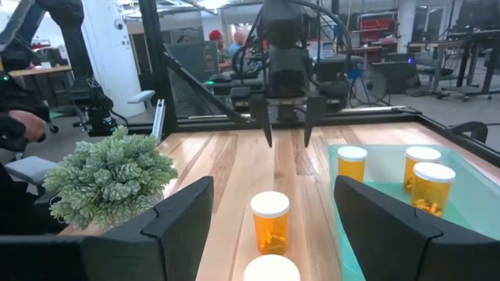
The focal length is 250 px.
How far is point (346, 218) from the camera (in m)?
0.094
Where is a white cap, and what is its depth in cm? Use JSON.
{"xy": [271, 268], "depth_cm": 21.3}
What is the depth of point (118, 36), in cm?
331.8
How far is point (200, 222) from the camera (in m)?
0.085
